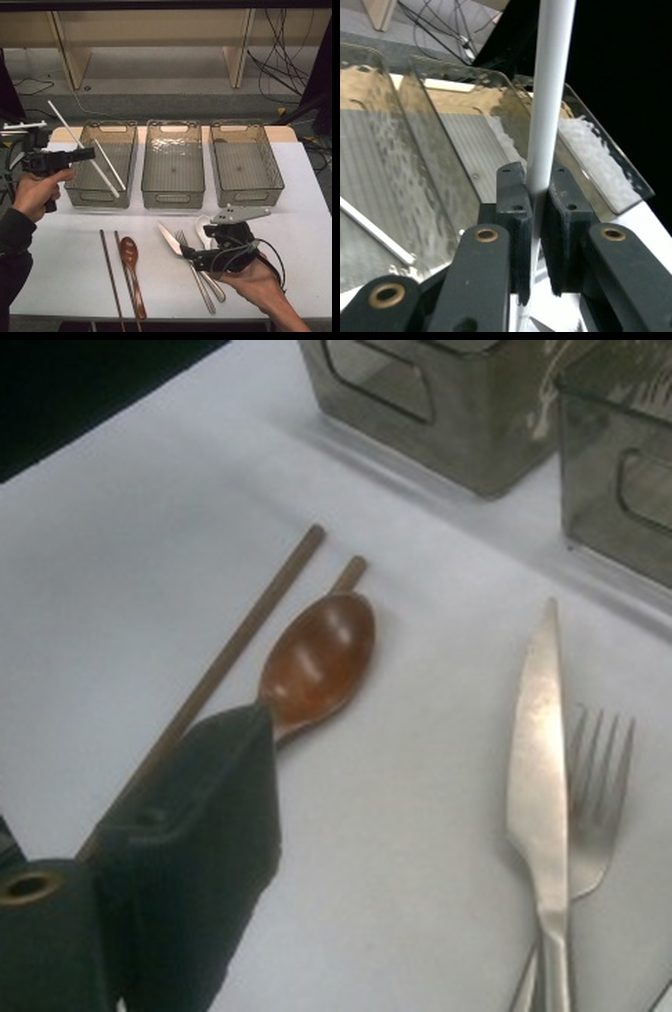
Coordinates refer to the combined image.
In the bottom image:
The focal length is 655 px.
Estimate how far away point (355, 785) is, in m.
0.25
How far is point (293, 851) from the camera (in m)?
0.24
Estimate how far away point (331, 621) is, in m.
0.28
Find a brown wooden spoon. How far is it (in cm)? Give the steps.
Position in the image: (313, 659)
Opposite edges: (293, 622), (358, 687)
Size in the image = sqrt((358 - 293)**2 + (687 - 622)**2) = 92 px
True size ~ 4.1 cm
Distance = focal length * true size / size in the image = 655 * 4.1 / 92 = 29.2 cm
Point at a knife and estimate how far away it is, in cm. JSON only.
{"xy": [538, 746], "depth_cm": 22.9}
